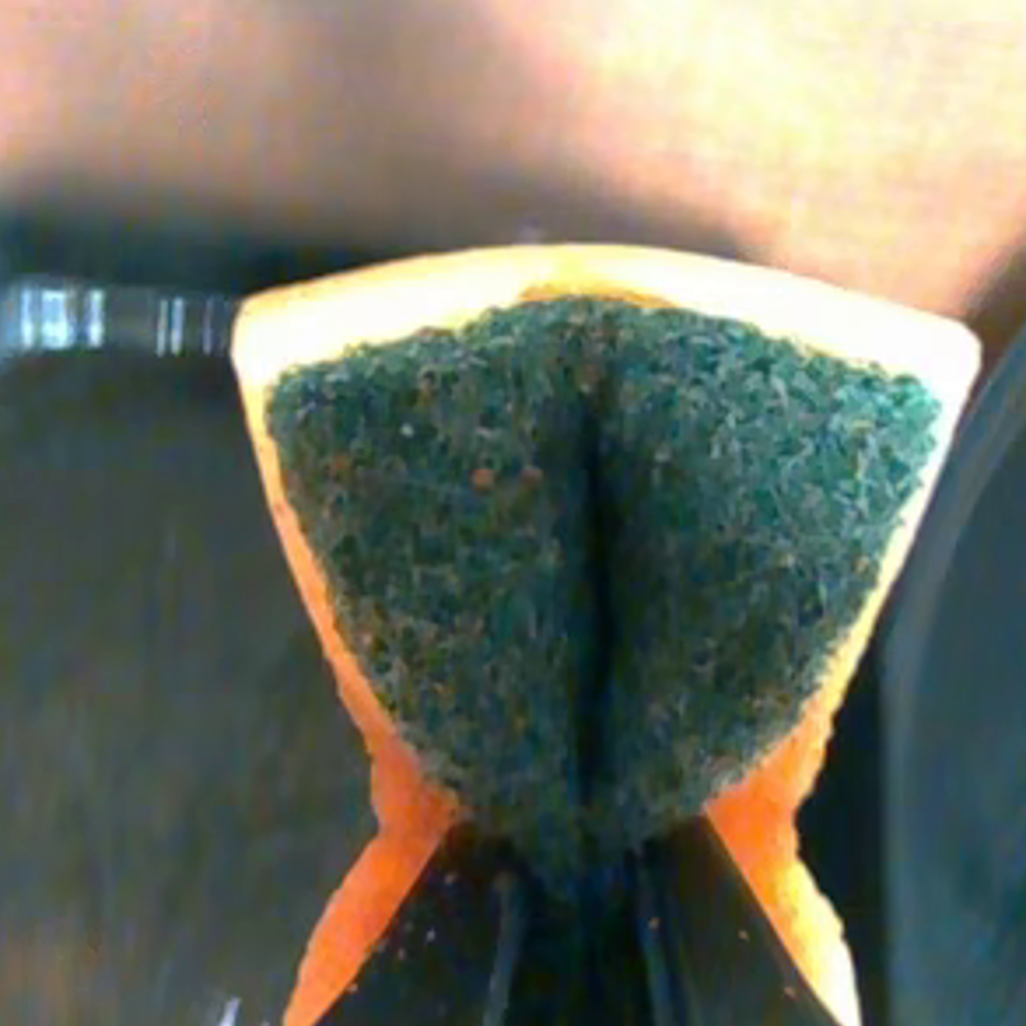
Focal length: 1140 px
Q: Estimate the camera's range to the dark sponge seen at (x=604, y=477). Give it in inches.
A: 3.3
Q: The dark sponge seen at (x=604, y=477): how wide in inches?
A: 1.7
